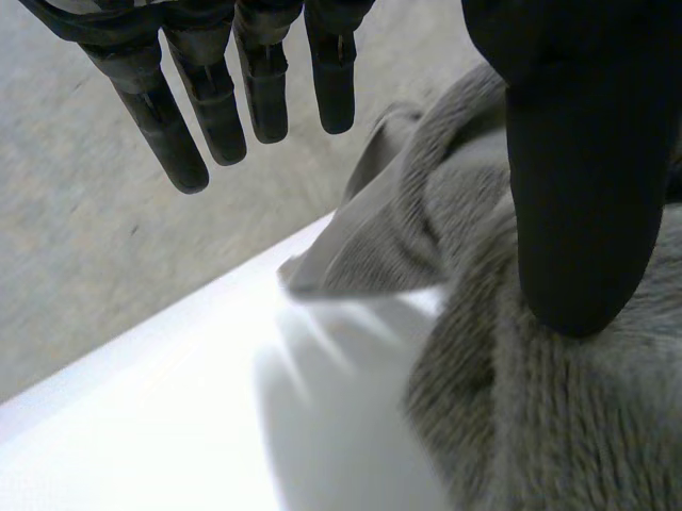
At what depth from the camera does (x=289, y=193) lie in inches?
21.17

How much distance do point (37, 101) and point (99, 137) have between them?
0.065m

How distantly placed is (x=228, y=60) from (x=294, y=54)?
8.0cm

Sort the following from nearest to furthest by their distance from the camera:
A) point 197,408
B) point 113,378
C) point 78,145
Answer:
1. point 197,408
2. point 113,378
3. point 78,145

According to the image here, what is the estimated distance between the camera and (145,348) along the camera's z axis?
0.405 m

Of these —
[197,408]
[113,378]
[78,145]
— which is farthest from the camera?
[78,145]

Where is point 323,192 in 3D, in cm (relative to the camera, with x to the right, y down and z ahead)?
(-2.4, -8.8, 55.1)

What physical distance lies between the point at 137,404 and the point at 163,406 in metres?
0.034

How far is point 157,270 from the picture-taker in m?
0.503

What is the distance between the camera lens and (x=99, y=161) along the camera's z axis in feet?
1.523

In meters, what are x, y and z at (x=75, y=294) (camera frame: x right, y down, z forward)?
(-0.308, 0.041, 0.480)

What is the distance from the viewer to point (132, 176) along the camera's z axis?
47.7cm

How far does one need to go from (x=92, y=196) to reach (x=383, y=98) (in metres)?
0.376

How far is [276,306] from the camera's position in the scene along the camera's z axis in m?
0.346

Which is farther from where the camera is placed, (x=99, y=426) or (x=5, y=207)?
(x=5, y=207)

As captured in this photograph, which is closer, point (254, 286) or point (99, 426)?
point (99, 426)

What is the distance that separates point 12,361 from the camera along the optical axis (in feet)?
1.547

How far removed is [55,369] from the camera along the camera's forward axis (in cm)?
48.4

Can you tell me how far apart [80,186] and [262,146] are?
20.9cm

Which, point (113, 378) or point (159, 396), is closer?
point (159, 396)

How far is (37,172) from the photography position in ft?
1.470

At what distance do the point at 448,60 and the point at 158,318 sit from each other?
1.668ft

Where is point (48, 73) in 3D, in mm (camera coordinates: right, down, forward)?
(-309, -195, 436)
